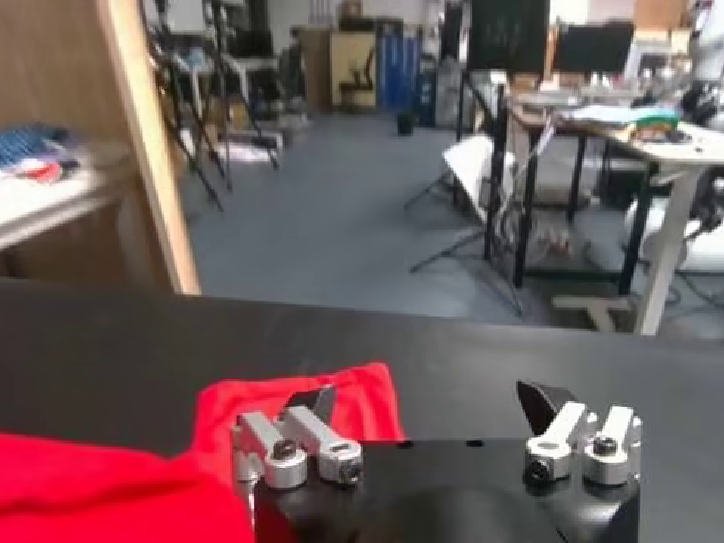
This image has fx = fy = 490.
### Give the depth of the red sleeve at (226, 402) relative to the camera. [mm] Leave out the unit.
358

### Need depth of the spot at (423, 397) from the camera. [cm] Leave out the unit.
37.4

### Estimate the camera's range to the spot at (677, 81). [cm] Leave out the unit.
231.6

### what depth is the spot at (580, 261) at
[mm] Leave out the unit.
2460

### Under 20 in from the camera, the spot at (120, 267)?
No.

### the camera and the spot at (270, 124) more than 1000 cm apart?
No.

